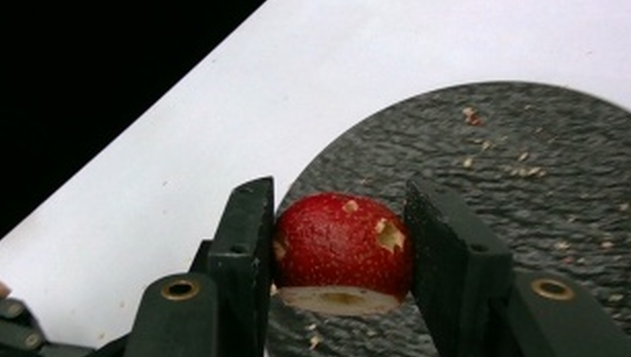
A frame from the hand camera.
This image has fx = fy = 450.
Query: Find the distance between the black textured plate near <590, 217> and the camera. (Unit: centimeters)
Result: 20.1 centimeters
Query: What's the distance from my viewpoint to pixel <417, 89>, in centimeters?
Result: 32.7 centimeters
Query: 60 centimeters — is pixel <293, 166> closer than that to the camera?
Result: Yes
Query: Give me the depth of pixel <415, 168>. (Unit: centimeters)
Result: 26.5 centimeters
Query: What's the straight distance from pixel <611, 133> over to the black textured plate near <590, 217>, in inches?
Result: 1.8 inches
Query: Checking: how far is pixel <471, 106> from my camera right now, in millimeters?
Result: 267 millimeters
